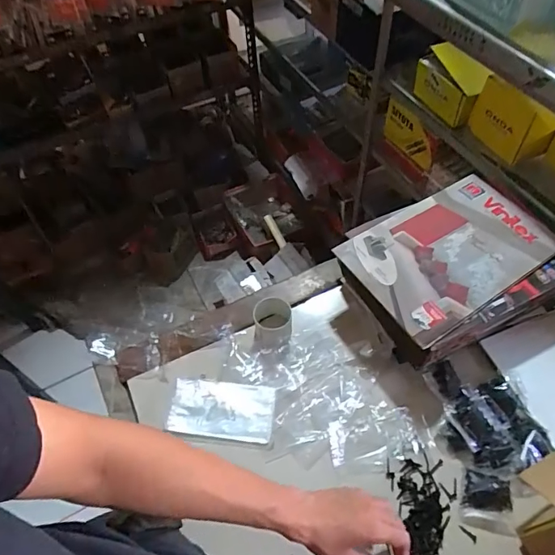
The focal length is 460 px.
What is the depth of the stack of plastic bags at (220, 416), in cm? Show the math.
Edge pixels: (171, 403), (274, 417)
Physical size ≈ 15.2 cm
Apparent size = √((274 − 171)² + (417 − 403)²) = 104 px
Distance = focal length × physical size / apparent size = 460 × 15.2 / 104 = 67.2 cm
